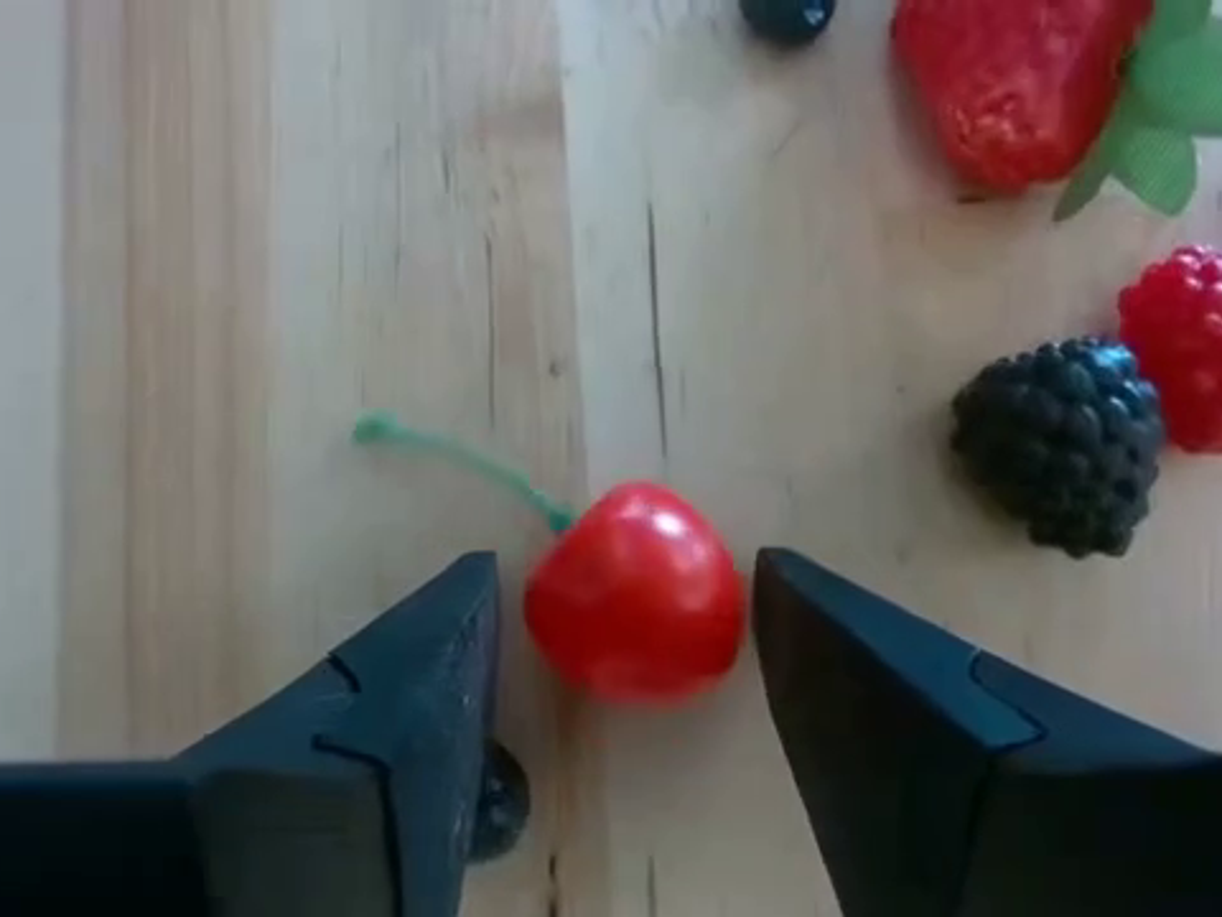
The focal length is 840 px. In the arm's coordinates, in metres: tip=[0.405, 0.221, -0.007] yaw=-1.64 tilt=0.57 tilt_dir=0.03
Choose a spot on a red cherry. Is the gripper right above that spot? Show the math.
Red cherry: pixel (635, 597)
Going straight down, the gripper lands at: (644, 597)
Offset right in the picture ≈ -0.002 m
Offset up in the picture ≈ -0.001 m
Picture right, in the arm's axes = (cos(yaw), sin(yaw)) = (cos(-1.64), sin(-1.64)) = (-0.069, -0.998)
Picture up, in the arm's axes = (-sin(yaw), cos(yaw)) = (0.998, -0.069)
Move = offset right * picture right + offset up * picture up = -0.002 * (-0.069, -0.998) + (-0.001) * (0.998, -0.069) = (-0.001, 0.002) m
New position = tip + move = (0.405, 0.221) + (-0.001, 0.002) = (0.404, 0.223) m
Length of the move = sqrt((-0.001)^2 + 0.002^2) = 0.002 m
Lined up (within 0.02 m)? 0.002 < 0.02, so yes
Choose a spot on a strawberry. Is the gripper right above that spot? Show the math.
Strawberry: pixel (1009, 59)
Going straight down, the gripper lands at: (644, 597)
Offset right in the picture ≈ 0.046 m
Offset up in the picture ≈ 0.064 m
Picture right, in the arm's axes = (cos(yaw), sin(yaw)) = (cos(-1.64), sin(-1.64)) = (-0.069, -0.998)
Picture up, in the arm's axes = (-sin(yaw), cos(yaw)) = (0.998, -0.069)
Move = offset right * picture right + offset up * picture up = 0.046 * (-0.069, -0.998) + 0.064 * (0.998, -0.069) = (0.061, -0.050) m
New position = tip + move = (0.405, 0.221) + (0.061, -0.050) = (0.466, 0.171) m
Length of the move = sqrt(0.061^2 + (-0.050)^2) = 0.079 m
Lined up (within 0.02 m)? 0.079 >= 0.02, so no
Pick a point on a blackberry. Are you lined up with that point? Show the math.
Blackberry: pixel (1060, 429)
Going straight down, the gripper lands at: (644, 597)
Offset right in the picture ≈ 0.048 m
Offset up in the picture ≈ 0.018 m
Picture right, in the arm's axes = (cos(yaw), sin(yaw)) = (cos(-1.64), sin(-1.64)) = (-0.069, -0.998)
Picture up, in the arm's axes = (-sin(yaw), cos(yaw)) = (0.998, -0.069)
Move = offset right * picture right + offset up * picture up = 0.048 * (-0.069, -0.998) + 0.018 * (0.998, -0.069) = (0.015, -0.049) m
New position = tip + move = (0.405, 0.221) + (0.015, -0.049) = (0.420, 0.172) m
Length of the move = sqrt(0.015^2 + (-0.049)^2) = 0.051 m
Lined up (within 0.02 m)? 0.051 >= 0.02, so no
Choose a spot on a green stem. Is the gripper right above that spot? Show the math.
Green stem: pixel (380, 429)
Going straight down, the gripper lands at: (644, 597)
Offset right in the picture ≈ -0.036 m
Offset up in the picture ≈ 0.023 m
Picture right, in the arm's axes = (cos(yaw), sin(yaw)) = (cos(-1.64), sin(-1.64)) = (-0.069, -0.998)
Picture up, in the arm's axes = (-sin(yaw), cos(yaw)) = (0.998, -0.069)
Move = offset right * picture right + offset up * picture up = -0.036 * (-0.069, -0.998) + 0.023 * (0.998, -0.069) = (0.025, 0.034) m
New position = tip + move = (0.405, 0.221) + (0.025, 0.034) = (0.430, 0.255) m
Length of the move = sqrt(0.025^2 + 0.034^2) = 0.042 m
Lined up (within 0.02 m)? 0.042 >= 0.02, so no
